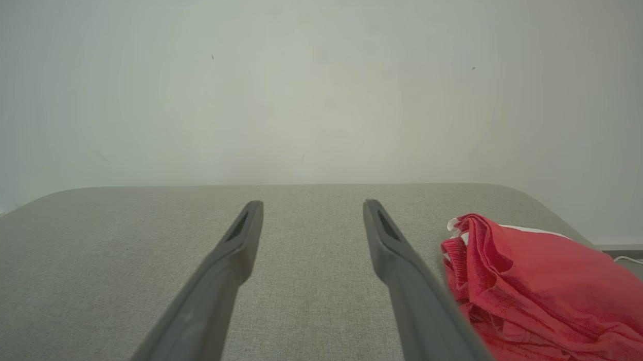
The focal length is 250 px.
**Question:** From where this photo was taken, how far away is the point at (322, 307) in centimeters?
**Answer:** 24.5

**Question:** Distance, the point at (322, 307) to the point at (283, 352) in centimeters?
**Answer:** 5.2

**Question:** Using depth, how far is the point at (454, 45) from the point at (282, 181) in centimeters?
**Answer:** 49.2

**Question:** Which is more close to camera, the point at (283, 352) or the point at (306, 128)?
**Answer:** point at (283, 352)

